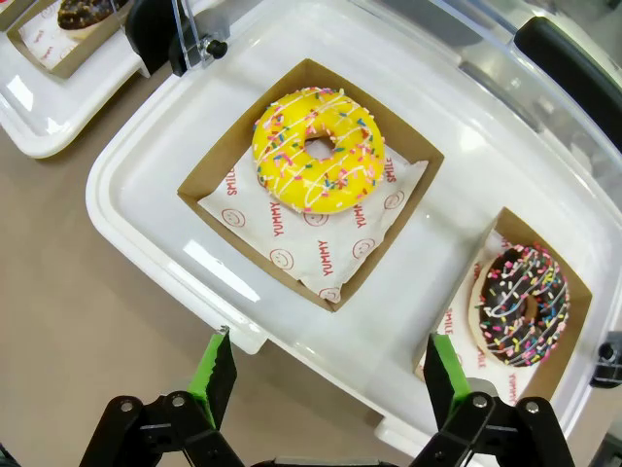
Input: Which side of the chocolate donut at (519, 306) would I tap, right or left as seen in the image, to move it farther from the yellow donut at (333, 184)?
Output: Left.
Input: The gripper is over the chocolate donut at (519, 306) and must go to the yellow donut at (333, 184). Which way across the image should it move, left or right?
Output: Left.
